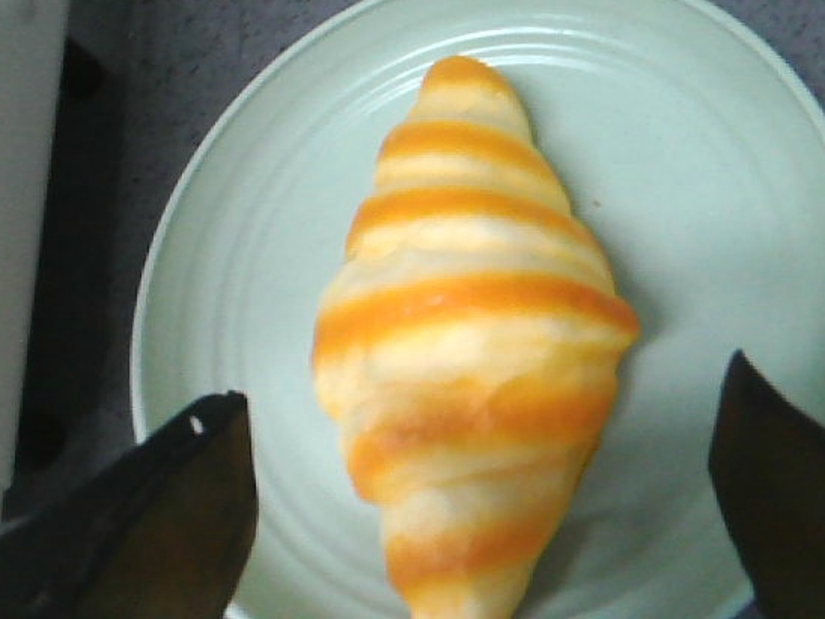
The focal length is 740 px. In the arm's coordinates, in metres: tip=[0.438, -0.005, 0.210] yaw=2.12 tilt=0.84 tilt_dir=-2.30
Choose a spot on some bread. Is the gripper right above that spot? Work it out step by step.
Bread: pixel (476, 329)
Spot straight below the gripper: (559, 485)
Error right in the image ≈ -0.012 m
Error up in the image ≈ 0.031 m
Image right, in the arm's axes = (cos(yaw), sin(yaw)) = (cos(2.12), sin(2.12)) = (-0.522, 0.853)
Image up, in the arm's axes = (-sin(yaw), cos(yaw)) = (-0.853, -0.522)
Move = error right * image right + error up * image up = -0.012 * (-0.522, 0.853) + 0.031 * (-0.853, -0.522) = (-0.020, -0.026) m
New position = tip + move = (0.438, -0.005) + (-0.020, -0.026) = (0.418, -0.031) m
Distance to move = sqrt((-0.020)^2 + (-0.026)^2) = 0.033 m
Lined up (within 0.02 m)? 0.033 >= 0.02, so no
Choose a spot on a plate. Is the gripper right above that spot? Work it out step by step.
Plate: pixel (697, 155)
Spot straight below the gripper: (559, 485)
Error right in the image ≈ 0.041 m
Error up in the image ≈ 0.088 m
Image right, in the arm's axes = (cos(yaw), sin(yaw)) = (cos(2.12), sin(2.12)) = (-0.522, 0.853)
Image up, in the arm's axes = (-sin(yaw), cos(yaw)) = (-0.853, -0.522)
Move = error right * image right + error up * image up = 0.041 * (-0.522, 0.853) + 0.088 * (-0.853, -0.522) = (-0.096, -0.011) m
New position = tip + move = (0.438, -0.005) + (-0.096, -0.011) = (0.342, -0.016) m
Distance to move = sqrt((-0.096)^2 + (-0.011)^2) = 0.097 m
Lined up (within 0.02 m)? 0.097 >= 0.02, so no
